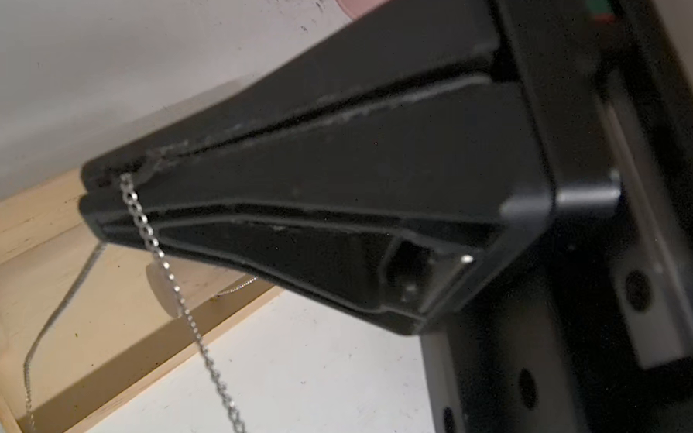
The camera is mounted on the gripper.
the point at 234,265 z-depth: 114 mm
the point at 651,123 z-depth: 87 mm
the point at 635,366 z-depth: 84 mm
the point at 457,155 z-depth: 82 mm
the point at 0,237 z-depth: 334 mm
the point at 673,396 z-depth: 78 mm
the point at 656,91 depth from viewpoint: 87 mm
